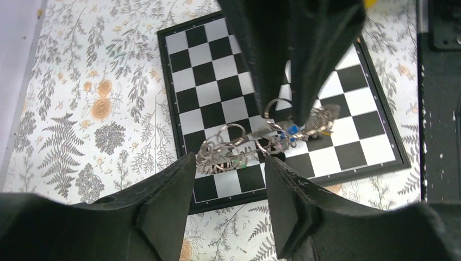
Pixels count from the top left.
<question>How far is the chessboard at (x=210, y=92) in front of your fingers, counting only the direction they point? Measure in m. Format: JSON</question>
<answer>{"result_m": 0.208}</answer>
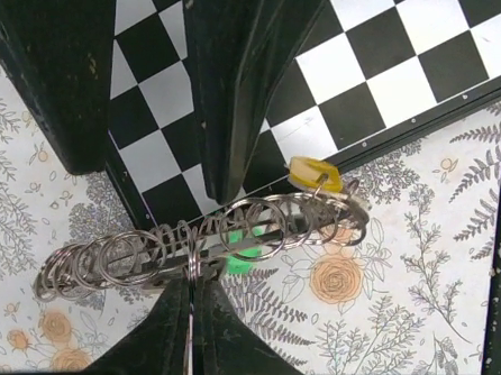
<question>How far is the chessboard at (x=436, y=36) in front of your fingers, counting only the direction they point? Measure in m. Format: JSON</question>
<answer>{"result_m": 0.218}</answer>
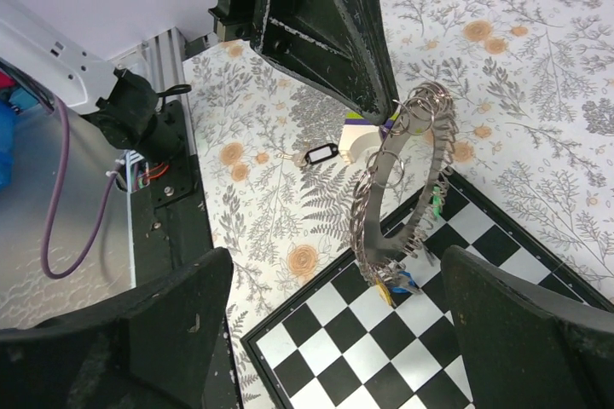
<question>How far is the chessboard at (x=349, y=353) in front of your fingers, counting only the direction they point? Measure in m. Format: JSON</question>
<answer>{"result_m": 0.047}</answer>
